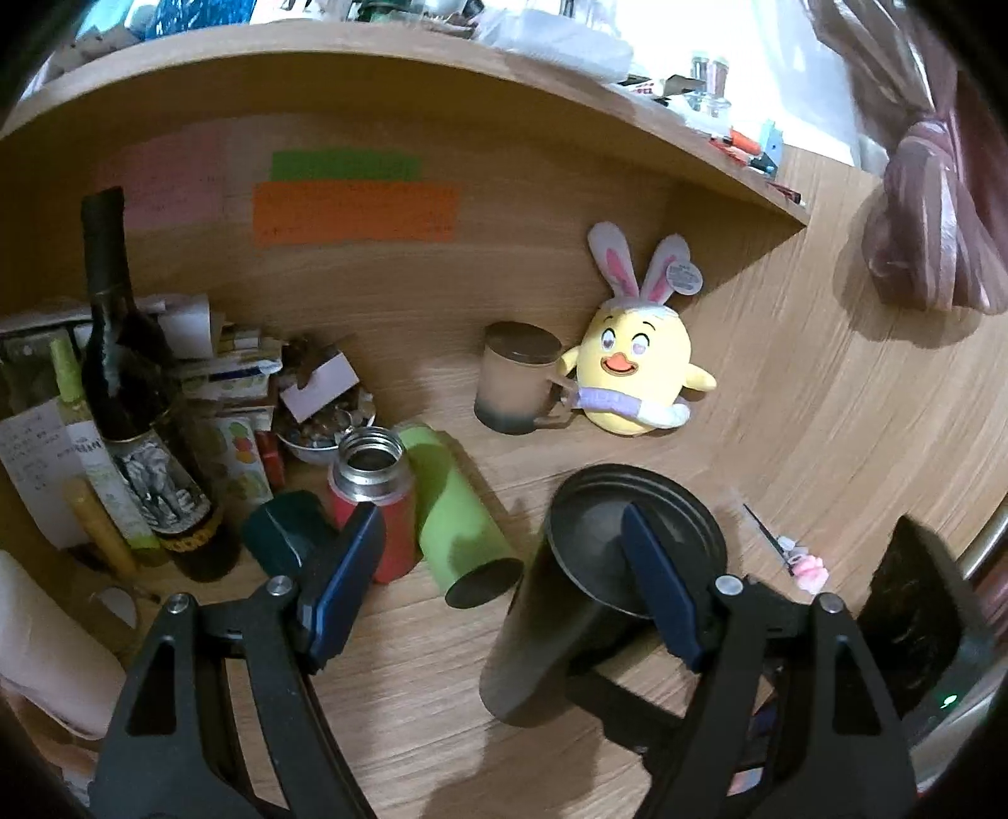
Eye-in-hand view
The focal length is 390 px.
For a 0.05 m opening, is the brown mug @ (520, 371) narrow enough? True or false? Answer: false
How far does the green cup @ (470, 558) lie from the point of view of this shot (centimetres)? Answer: 25.7 cm
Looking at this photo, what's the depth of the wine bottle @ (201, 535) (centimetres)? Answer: 20.8 cm
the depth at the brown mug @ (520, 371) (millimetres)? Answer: 422 mm
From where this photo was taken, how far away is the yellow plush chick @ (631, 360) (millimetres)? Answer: 452 mm
